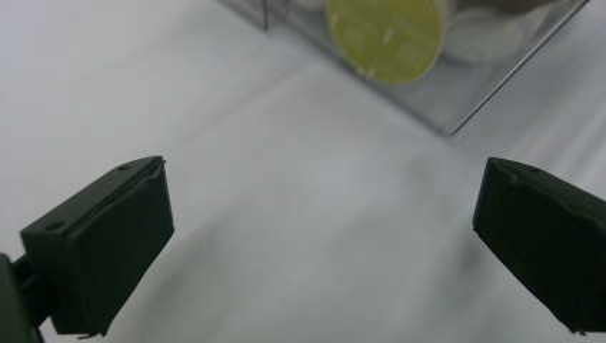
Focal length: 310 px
Question: distance from camera to the spot at (x=143, y=52)?
Answer: 15.6 cm.

Question: Depth check: which is nearer the camera, the spot at (x=492, y=122) or the yellow-green capsule at (x=386, y=33)?
Answer: The yellow-green capsule at (x=386, y=33).

Question: Please estimate how far the spot at (x=143, y=52) lies from the yellow-green capsule at (x=386, y=33).
Answer: 11.9 cm.

